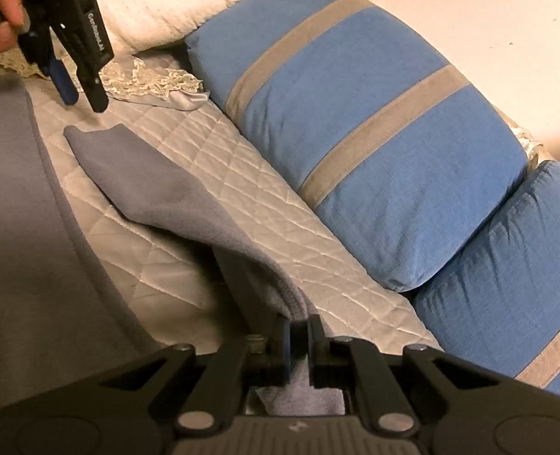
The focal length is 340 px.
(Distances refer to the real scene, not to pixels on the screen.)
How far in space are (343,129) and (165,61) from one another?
0.400 meters

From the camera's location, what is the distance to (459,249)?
42.3 centimetres

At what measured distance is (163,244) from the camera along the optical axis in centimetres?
25.0

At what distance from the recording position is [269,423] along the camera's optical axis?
53 millimetres

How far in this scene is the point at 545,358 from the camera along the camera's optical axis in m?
0.309

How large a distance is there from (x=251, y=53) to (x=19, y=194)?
454mm

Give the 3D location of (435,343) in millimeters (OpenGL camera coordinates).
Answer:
(198, -148, -382)

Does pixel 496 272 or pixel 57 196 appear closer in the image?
pixel 57 196

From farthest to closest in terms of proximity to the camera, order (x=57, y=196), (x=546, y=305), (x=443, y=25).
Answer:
1. (x=443, y=25)
2. (x=546, y=305)
3. (x=57, y=196)

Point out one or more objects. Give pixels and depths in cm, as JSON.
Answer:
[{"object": "grey garment", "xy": [151, 188], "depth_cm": 24.9}]

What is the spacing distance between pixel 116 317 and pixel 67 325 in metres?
0.029

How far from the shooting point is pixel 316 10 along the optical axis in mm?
501

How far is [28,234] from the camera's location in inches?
6.37

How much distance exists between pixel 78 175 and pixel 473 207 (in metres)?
0.463

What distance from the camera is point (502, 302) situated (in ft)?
1.164

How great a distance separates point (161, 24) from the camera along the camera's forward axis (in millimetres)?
483

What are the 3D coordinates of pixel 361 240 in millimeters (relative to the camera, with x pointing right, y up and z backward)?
(109, -17, -446)

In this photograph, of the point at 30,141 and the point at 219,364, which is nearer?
the point at 219,364
